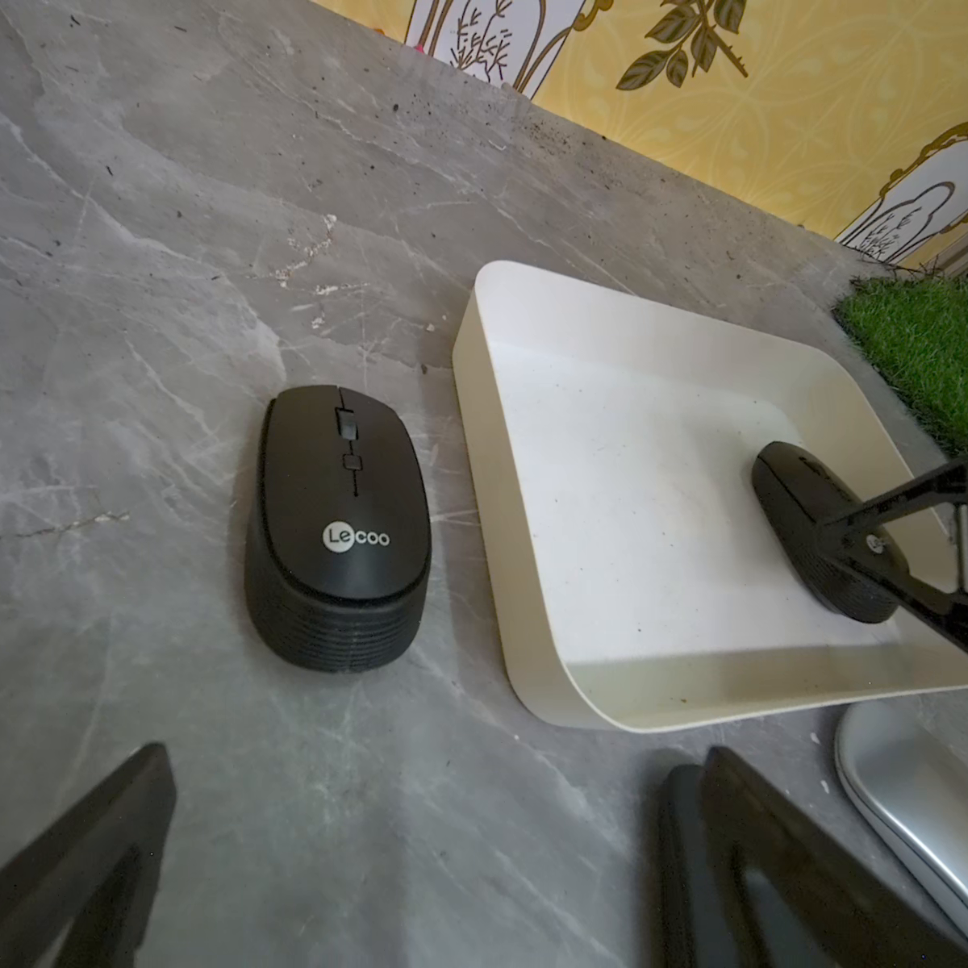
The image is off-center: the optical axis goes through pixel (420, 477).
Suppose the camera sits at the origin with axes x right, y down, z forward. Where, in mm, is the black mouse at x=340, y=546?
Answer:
(-25, 21, 159)
